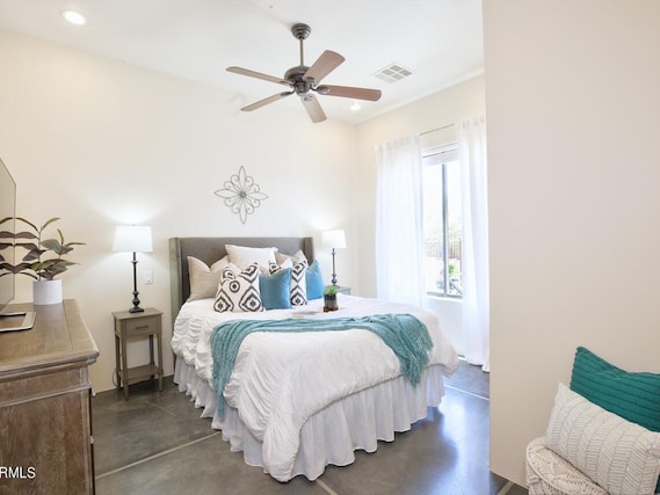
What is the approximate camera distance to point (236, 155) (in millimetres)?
4184

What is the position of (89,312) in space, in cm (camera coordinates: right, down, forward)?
(-214, 58, 326)

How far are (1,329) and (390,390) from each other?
210 centimetres

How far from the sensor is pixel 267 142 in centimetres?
445

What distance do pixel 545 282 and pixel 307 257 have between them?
3.11m

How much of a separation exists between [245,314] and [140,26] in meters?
2.46

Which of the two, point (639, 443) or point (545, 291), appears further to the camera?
point (545, 291)

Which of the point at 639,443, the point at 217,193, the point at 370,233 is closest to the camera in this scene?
the point at 639,443

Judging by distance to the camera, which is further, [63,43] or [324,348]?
[63,43]

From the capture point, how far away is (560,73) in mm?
1746

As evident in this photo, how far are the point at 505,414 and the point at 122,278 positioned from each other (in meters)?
3.30

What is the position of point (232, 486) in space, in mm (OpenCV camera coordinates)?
(-534, 1305, 2012)

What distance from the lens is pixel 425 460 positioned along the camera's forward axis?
2.24m

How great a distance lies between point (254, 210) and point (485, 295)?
8.86 ft

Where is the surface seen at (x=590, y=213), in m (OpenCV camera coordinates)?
(1.16, -0.15, 1.67)

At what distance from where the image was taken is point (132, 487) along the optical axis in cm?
201

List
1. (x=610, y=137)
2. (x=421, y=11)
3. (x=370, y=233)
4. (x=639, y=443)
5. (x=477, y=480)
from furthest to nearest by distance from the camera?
(x=370, y=233) > (x=421, y=11) > (x=477, y=480) > (x=610, y=137) > (x=639, y=443)

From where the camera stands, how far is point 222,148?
4076 millimetres

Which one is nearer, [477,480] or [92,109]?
[477,480]

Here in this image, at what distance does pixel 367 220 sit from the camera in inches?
208

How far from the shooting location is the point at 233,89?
4114 mm

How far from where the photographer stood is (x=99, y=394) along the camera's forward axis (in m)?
3.26

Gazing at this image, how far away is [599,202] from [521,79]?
721 mm
